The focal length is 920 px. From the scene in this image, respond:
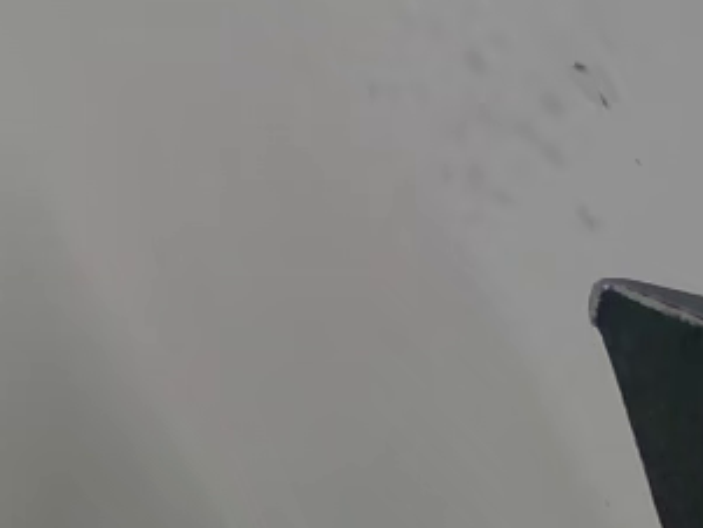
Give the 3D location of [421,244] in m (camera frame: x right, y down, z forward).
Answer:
(0.014, -0.004, 0.197)

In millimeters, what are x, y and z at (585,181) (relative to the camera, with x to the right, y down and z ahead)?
(58, -21, 239)

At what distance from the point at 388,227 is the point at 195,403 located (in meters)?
0.065

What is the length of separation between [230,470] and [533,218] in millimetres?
109

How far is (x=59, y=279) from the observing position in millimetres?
145

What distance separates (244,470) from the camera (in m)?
0.144

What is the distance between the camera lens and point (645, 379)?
0.315 ft

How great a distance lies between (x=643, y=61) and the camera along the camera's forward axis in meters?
0.283

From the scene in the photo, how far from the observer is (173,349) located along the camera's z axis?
0.151 m

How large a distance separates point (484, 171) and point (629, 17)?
105 mm

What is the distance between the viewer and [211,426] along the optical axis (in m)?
0.146

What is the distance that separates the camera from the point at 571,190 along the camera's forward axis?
235mm

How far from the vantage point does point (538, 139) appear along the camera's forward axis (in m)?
0.239

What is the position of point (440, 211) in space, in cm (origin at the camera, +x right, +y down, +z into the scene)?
(1.9, -1.2, 20.6)

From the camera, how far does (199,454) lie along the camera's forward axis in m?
0.142
